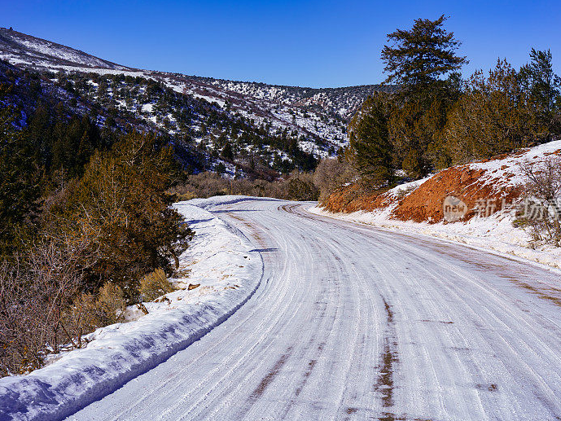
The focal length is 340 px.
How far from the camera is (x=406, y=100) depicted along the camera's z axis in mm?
30369

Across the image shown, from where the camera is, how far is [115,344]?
4005mm

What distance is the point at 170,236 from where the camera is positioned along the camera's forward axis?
40.0 feet

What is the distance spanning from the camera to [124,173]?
1336 centimetres

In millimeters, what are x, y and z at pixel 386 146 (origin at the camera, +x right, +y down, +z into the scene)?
(7137, -4324, 22524)

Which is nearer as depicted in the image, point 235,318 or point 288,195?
point 235,318

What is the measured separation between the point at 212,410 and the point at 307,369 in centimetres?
103

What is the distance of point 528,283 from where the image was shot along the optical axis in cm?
642

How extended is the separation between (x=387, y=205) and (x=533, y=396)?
1861 cm

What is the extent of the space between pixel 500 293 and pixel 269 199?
37384 mm

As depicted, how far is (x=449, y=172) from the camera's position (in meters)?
17.2

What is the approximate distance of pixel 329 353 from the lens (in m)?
3.76

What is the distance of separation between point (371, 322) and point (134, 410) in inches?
121

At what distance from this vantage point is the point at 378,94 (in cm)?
2374

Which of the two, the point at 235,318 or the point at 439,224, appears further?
the point at 439,224

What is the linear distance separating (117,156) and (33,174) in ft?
32.4

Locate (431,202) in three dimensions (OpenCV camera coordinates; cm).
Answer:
(766, -41, 1680)

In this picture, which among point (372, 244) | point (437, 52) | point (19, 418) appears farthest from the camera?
point (437, 52)

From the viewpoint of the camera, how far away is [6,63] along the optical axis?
74488 millimetres

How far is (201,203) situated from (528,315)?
3153cm

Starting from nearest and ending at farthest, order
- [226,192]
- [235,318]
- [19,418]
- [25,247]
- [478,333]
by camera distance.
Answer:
[19,418]
[478,333]
[235,318]
[25,247]
[226,192]

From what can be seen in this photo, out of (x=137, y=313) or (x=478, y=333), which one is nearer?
(x=478, y=333)

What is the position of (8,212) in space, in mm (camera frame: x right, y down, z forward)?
(-13487, 77, 17692)
